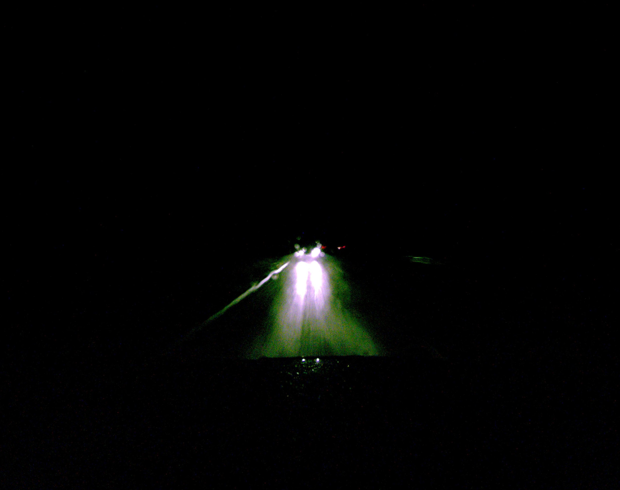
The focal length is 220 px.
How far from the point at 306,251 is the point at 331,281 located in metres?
14.4

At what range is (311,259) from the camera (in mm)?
24614

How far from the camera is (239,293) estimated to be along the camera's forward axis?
7.14 m

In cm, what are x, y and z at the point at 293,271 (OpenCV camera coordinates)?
(-113, 156, 1391)

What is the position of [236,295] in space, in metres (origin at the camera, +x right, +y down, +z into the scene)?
(-2.31, 1.48, 6.78)

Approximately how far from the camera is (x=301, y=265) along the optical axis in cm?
1773

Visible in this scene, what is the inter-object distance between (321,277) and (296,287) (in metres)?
2.74

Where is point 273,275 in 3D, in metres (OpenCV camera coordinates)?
(-2.07, 1.51, 11.94)

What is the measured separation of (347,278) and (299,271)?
13.9ft

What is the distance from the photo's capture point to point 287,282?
391 inches

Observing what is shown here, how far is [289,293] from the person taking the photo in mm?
7748

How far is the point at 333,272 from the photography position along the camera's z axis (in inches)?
517

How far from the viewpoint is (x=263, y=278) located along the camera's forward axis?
10311 mm

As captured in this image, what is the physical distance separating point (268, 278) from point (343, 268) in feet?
20.9

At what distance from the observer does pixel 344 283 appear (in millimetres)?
9306

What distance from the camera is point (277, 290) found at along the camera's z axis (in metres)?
8.43
